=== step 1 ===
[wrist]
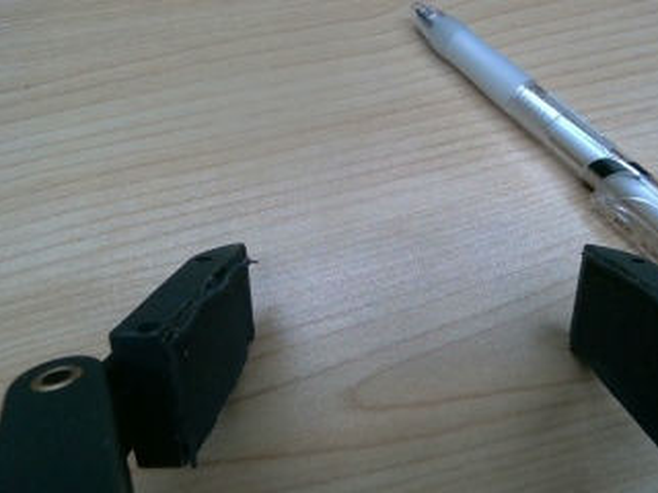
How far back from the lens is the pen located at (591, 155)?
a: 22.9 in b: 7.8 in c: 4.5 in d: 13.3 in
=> c
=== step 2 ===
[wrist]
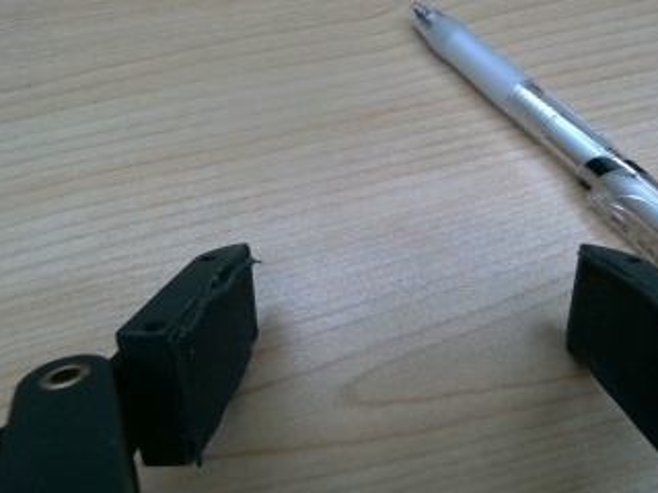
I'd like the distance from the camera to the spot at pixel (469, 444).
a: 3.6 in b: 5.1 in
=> a
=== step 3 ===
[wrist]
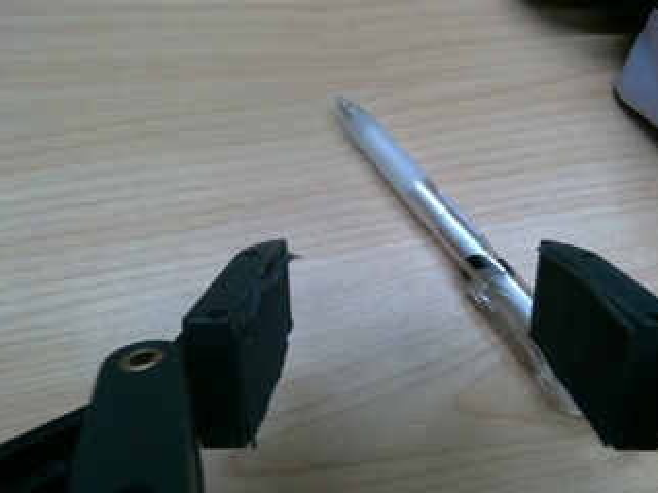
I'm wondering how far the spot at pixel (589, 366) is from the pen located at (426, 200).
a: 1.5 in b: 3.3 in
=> b
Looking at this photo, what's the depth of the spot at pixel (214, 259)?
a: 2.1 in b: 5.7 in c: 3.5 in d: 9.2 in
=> b
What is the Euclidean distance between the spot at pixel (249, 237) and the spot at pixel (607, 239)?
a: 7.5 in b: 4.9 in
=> b
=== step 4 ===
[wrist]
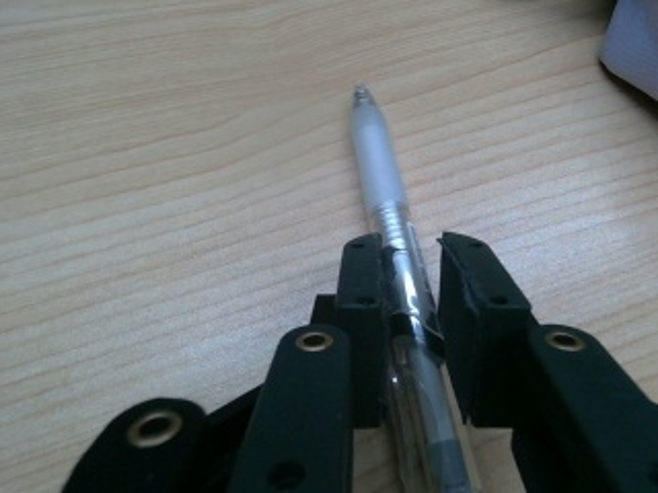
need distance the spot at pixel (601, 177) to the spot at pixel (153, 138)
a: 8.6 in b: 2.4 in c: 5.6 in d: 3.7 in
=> c
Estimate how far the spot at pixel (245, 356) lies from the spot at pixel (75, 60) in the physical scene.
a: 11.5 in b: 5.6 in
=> b
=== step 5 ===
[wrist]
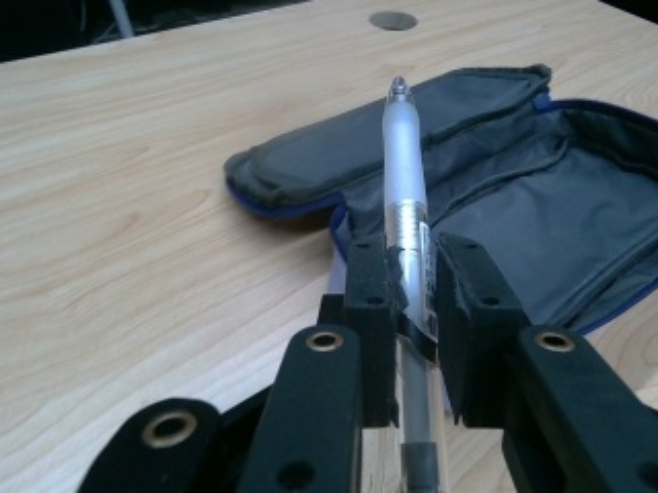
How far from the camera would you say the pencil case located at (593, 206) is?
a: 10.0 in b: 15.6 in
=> a
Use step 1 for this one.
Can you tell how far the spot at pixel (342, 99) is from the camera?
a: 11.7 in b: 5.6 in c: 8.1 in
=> b
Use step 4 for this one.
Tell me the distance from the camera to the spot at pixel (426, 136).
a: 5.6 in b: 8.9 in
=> a
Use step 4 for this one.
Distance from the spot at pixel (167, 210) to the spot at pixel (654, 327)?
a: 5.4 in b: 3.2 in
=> a
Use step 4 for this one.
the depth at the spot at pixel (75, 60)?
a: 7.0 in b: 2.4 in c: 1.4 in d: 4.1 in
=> a
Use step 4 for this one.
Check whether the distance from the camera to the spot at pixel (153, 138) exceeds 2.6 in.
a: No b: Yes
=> b
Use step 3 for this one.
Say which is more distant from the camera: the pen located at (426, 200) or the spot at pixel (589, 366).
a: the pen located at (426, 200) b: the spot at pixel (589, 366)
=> a
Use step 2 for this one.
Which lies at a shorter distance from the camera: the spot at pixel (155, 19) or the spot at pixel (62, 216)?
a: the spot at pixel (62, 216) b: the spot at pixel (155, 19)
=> a
